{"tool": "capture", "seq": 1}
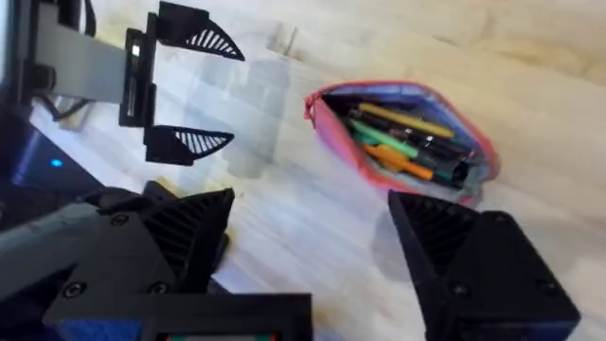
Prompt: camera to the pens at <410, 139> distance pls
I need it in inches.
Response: It's 15.7 inches away.

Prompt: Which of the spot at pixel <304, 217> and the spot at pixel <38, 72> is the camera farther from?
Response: The spot at pixel <304, 217>.

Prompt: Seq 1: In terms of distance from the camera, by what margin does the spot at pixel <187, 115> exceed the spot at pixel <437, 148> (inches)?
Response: It's 8.6 inches farther away.

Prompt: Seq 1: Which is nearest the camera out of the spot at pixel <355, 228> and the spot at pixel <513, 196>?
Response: The spot at pixel <513, 196> sits closer.

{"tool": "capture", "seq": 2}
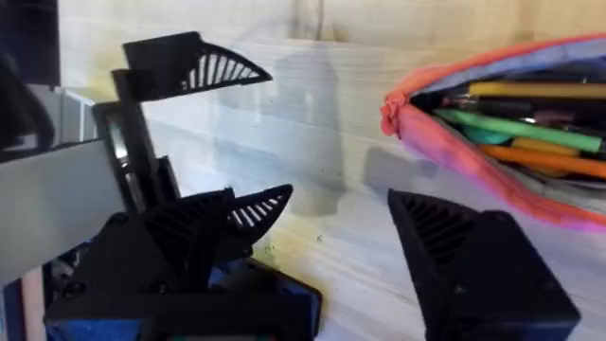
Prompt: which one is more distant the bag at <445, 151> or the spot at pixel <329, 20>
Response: Looks like the spot at pixel <329, 20>.

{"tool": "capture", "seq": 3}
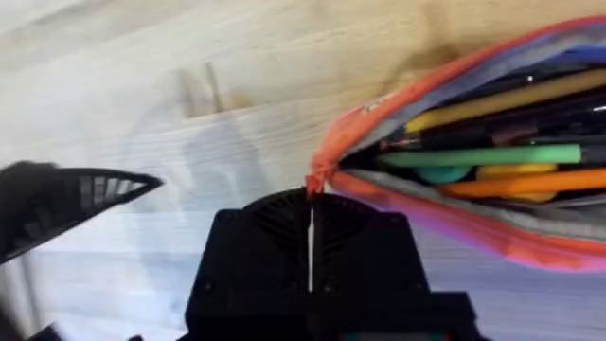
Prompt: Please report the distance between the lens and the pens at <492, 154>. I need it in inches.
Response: Somewhere near 7.8 inches.

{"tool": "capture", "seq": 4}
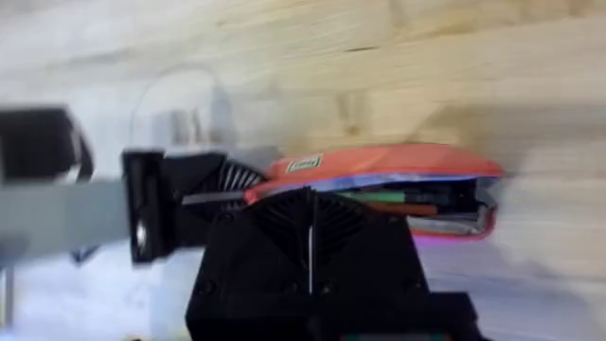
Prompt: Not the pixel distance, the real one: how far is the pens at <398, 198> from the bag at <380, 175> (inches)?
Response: ~2.3 inches

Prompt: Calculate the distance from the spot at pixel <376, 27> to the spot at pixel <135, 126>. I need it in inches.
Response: Estimated: 13.3 inches.

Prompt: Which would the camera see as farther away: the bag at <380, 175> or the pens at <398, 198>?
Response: That's the pens.

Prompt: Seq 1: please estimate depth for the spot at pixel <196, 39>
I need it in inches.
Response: Its depth is about 16.0 inches.

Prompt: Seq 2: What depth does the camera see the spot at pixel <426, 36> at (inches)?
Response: Roughly 12.4 inches.

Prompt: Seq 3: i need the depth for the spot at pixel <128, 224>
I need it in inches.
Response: It's roughly 15.5 inches from the lens.

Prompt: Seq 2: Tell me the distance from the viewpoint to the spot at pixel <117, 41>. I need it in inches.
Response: The spot at pixel <117, 41> sits about 22.3 inches away.

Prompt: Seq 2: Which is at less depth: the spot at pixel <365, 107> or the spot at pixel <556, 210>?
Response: The spot at pixel <556, 210> is closer to the camera.

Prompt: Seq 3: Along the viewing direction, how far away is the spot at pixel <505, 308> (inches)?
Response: The camera is 9.9 inches from the spot at pixel <505, 308>.

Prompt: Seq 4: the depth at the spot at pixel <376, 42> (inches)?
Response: 14.0 inches from the camera.

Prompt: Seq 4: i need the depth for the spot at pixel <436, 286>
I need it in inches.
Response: Approximately 13.7 inches.

